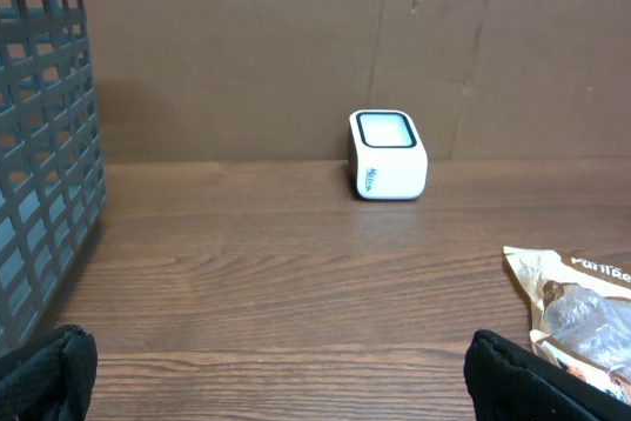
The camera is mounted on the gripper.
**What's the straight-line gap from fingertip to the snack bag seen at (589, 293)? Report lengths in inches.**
Something like 12.5 inches.

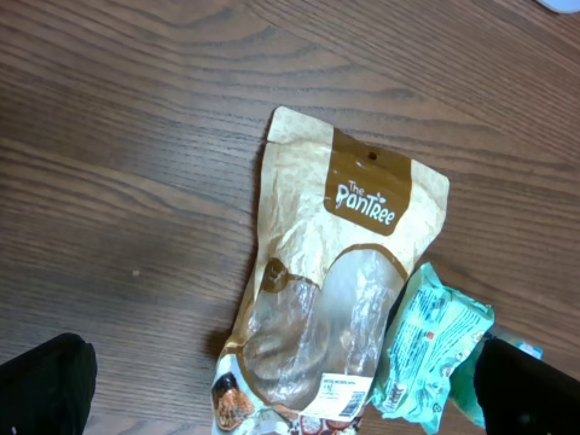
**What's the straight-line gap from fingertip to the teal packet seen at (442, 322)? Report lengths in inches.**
Something like 9.5 inches.

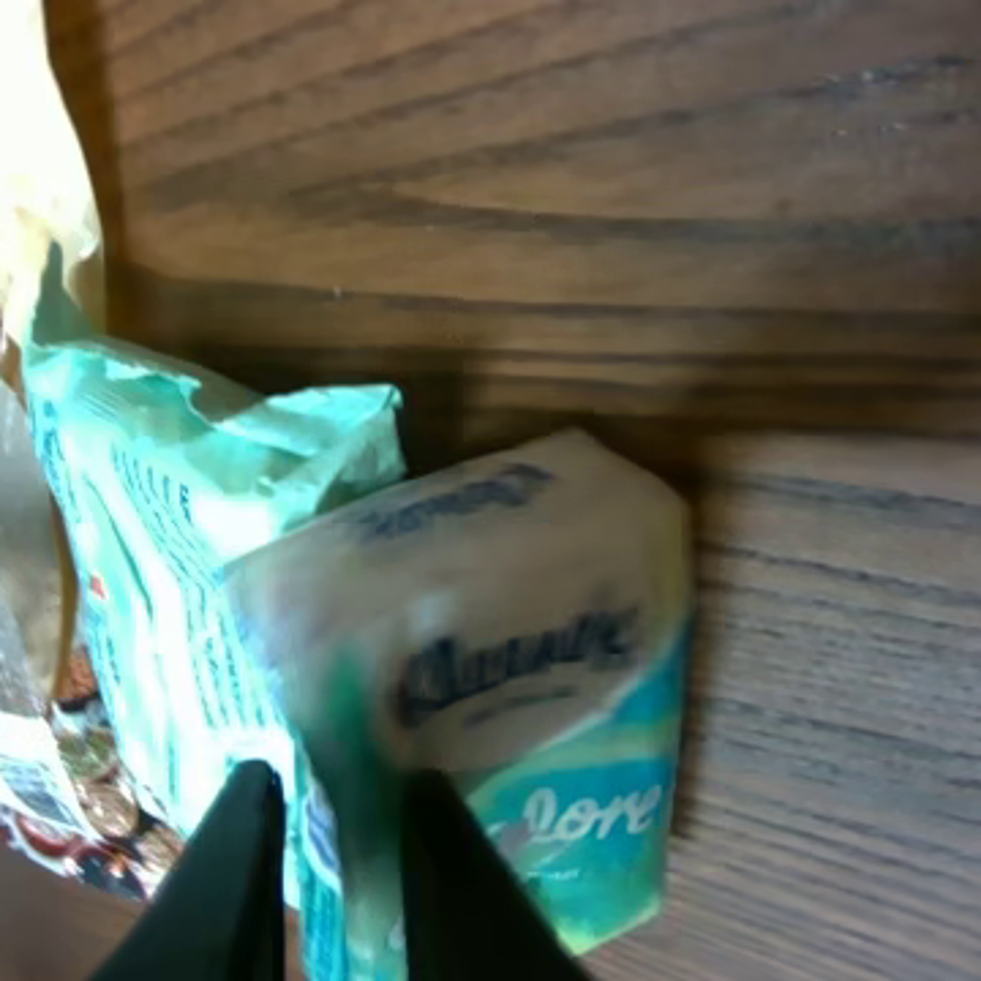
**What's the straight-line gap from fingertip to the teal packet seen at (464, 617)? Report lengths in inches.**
Something like 0.9 inches.

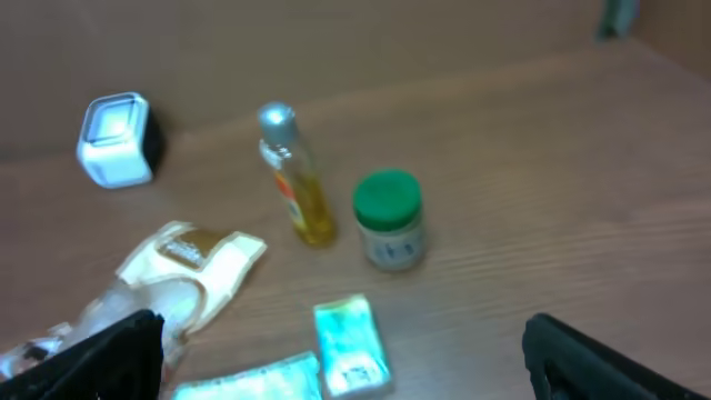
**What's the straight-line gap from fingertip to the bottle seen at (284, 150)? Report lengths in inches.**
Something like 10.0 inches.

